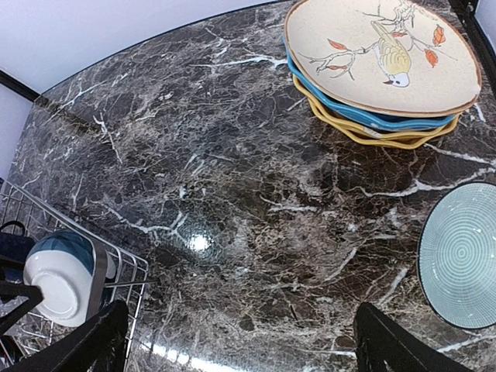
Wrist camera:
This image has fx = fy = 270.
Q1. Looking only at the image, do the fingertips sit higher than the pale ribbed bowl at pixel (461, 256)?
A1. No.

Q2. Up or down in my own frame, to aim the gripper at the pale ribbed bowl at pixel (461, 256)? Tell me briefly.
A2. It's down.

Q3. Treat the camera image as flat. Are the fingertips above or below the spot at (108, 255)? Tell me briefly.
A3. The fingertips appear below the spot at (108, 255) in the camera image.

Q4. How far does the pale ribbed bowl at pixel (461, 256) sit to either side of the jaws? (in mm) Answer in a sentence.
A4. Seen from the wrist camera, the pale ribbed bowl at pixel (461, 256) is offset from the fingertips by 193 millimeters to the right.

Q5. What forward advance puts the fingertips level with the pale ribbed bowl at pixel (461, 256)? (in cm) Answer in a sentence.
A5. Along the gripper's pointing direction, the pale ribbed bowl at pixel (461, 256) lies ahead of the fingertips by 6.7 centimeters.

